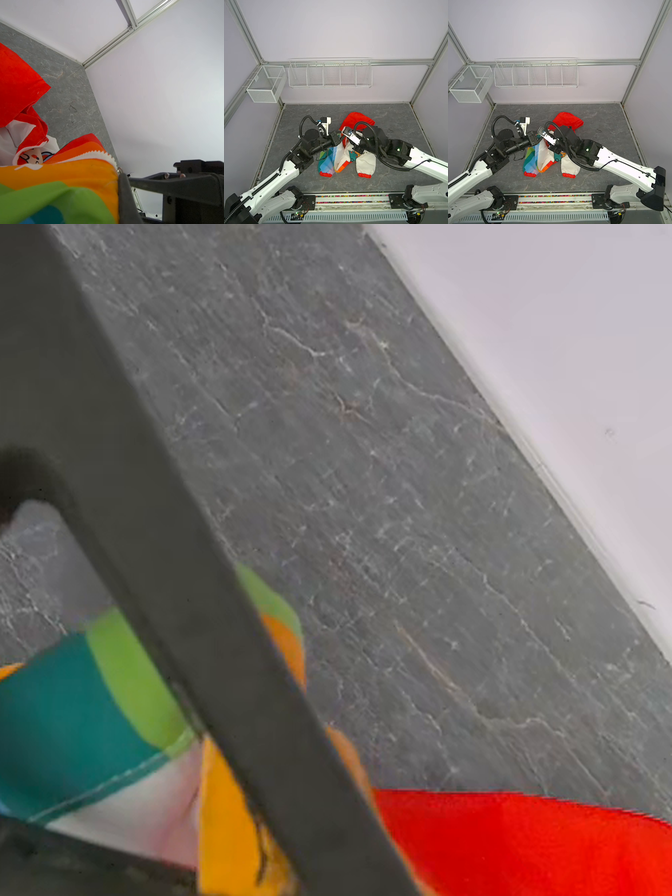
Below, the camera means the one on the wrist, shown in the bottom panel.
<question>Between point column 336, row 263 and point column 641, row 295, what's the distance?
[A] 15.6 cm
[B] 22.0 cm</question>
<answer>[B]</answer>
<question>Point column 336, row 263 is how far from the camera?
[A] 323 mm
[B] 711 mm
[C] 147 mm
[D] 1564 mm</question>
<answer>[B]</answer>
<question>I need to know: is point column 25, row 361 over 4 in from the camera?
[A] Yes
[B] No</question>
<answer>[B]</answer>
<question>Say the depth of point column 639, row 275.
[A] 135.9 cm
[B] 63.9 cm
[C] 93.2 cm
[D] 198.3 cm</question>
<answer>[B]</answer>
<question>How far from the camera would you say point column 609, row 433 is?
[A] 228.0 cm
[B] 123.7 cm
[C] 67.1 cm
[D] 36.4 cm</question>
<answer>[C]</answer>
